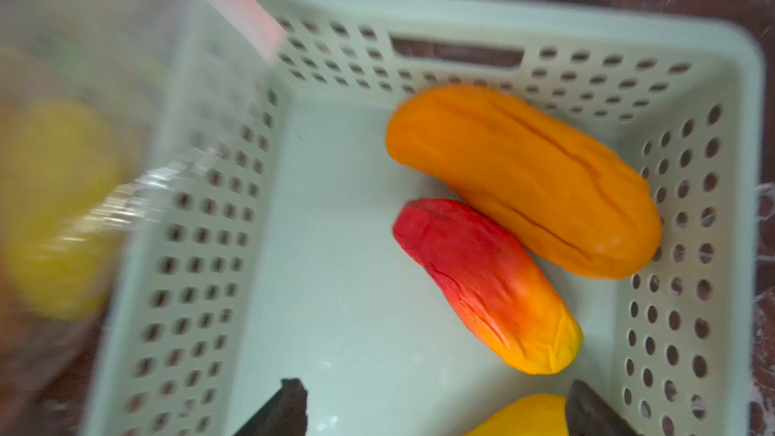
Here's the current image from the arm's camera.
Prompt: In the camera image, does the orange mango at (523, 179) fail to be on the gripper's left?
Response: yes

Prompt: Would a sideways shift to the camera's right take the gripper away from or toward the orange mango at (523, 179)?
Response: toward

